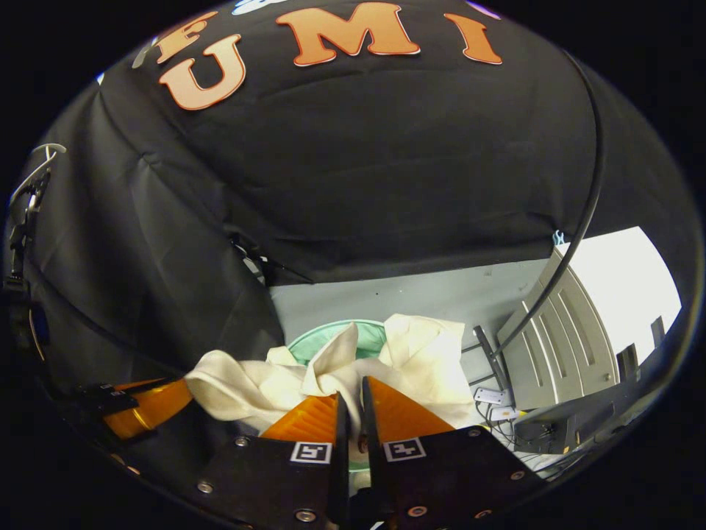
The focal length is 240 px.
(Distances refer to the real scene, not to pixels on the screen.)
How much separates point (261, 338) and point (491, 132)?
1435 millimetres

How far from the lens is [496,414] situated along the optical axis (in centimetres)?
61.0

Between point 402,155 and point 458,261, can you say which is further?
point 458,261

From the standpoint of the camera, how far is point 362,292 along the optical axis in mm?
1276

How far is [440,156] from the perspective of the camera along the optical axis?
2.309ft

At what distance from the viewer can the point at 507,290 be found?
104.8 centimetres

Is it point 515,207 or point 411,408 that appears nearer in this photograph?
point 411,408

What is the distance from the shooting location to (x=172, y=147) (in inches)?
24.28

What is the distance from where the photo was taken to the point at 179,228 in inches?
29.74

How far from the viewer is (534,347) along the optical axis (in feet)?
1.71

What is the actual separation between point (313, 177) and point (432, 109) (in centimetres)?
50.6

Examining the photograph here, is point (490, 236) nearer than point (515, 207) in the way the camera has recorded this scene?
No

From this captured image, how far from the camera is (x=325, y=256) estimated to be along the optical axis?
1183 mm

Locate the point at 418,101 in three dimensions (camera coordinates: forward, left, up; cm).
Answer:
(53.6, -21.0, 57.3)

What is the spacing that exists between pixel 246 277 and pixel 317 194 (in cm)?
57.9

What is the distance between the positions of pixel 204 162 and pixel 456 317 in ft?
4.46

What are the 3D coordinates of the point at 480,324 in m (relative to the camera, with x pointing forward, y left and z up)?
(0.969, -0.611, -0.314)
